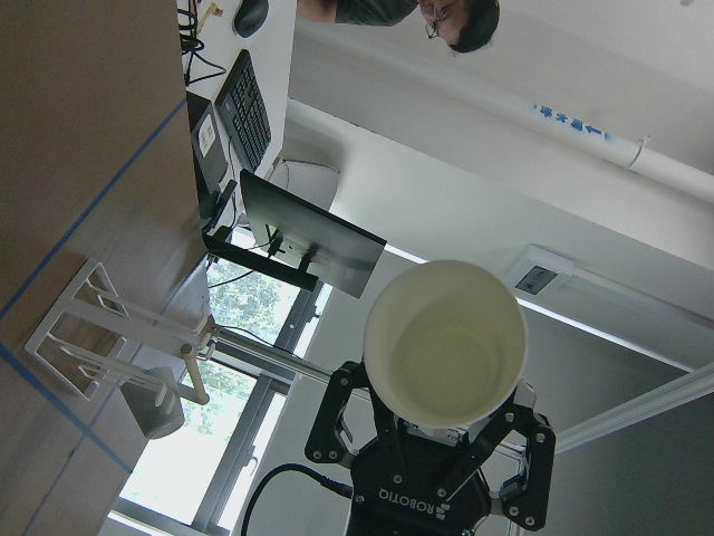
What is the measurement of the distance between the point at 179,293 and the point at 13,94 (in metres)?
0.633

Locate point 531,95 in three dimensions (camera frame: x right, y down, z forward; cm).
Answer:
(88.3, -89.1, 263.1)

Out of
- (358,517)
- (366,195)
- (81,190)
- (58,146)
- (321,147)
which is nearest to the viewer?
(358,517)

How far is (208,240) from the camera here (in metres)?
1.216

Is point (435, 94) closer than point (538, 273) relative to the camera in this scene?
Yes

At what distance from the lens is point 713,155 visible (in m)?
2.594

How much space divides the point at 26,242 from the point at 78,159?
4.07 inches

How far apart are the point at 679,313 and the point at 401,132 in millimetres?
1662

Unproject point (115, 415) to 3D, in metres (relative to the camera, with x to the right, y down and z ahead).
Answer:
(-0.448, 0.268, 0.958)

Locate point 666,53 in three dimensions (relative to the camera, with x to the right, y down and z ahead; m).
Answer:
(1.379, -0.972, 2.301)

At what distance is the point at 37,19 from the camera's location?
0.426 metres

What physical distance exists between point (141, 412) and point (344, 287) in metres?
0.746

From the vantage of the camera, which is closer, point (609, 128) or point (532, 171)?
point (532, 171)

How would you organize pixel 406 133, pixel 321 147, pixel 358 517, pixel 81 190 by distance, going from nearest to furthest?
pixel 358 517
pixel 81 190
pixel 406 133
pixel 321 147

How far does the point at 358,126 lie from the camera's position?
2312 mm

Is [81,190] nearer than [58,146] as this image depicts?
No

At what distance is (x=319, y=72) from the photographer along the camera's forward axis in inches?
94.33

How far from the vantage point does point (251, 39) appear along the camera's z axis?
114.9 centimetres

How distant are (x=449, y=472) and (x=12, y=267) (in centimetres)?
47.5

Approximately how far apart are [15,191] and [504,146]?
7.245 feet

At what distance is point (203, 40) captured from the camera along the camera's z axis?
0.938 m

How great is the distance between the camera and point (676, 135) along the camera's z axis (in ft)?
8.436

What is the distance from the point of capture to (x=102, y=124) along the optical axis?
0.573 m
